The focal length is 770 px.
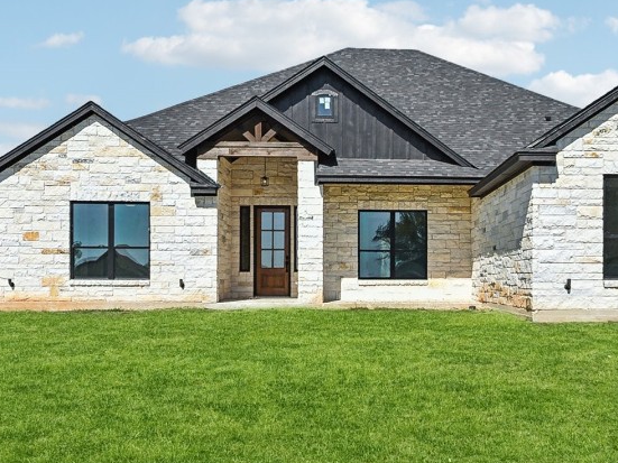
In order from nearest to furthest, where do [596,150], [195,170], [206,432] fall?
[206,432], [596,150], [195,170]

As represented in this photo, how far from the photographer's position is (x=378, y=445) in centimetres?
779

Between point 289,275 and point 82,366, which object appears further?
point 289,275

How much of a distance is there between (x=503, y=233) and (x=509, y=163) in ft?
7.01

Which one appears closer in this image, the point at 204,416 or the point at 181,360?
the point at 204,416

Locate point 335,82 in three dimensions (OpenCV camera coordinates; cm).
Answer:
(80, -417, 2191)

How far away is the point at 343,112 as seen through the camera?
21691 mm

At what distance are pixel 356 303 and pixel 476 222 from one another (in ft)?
13.1

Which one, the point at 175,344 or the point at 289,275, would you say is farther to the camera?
the point at 289,275

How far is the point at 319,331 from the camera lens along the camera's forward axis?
13.8 metres

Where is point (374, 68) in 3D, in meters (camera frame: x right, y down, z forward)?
(2.32, -5.68, 27.17)

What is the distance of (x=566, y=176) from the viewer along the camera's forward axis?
49.5 feet

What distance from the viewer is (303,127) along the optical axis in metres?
21.6

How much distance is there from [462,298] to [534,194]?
6.01m

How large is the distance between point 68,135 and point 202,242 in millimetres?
4023

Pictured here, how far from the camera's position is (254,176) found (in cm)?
2160

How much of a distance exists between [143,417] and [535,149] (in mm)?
9469

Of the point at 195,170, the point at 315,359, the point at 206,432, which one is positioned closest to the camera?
the point at 206,432

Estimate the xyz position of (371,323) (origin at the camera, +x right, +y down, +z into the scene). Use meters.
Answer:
(1.23, 1.79, 14.84)

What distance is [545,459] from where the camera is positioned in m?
7.30

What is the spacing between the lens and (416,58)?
28.3 metres

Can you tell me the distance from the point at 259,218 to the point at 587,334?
36.5ft

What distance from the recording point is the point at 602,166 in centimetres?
1509
